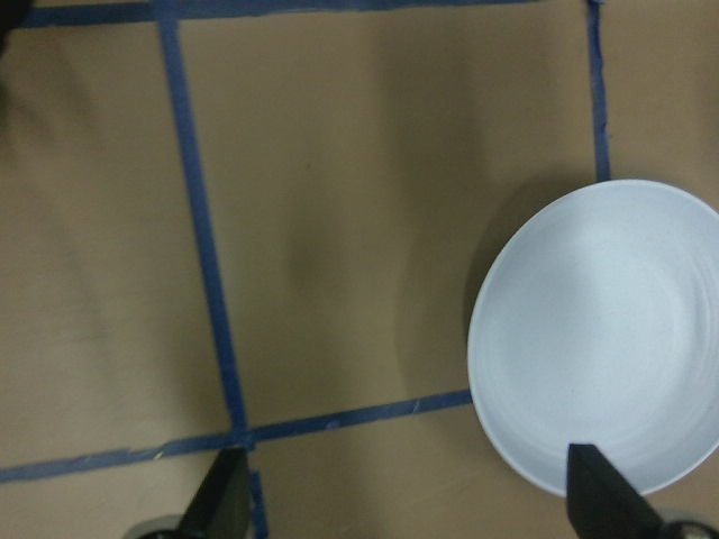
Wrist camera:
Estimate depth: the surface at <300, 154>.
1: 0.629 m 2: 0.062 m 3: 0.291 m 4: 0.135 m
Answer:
3: 0.291 m
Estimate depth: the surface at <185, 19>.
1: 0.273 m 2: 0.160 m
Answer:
1: 0.273 m
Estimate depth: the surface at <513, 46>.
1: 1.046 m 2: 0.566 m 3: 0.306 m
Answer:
3: 0.306 m
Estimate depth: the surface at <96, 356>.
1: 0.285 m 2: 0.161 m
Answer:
1: 0.285 m
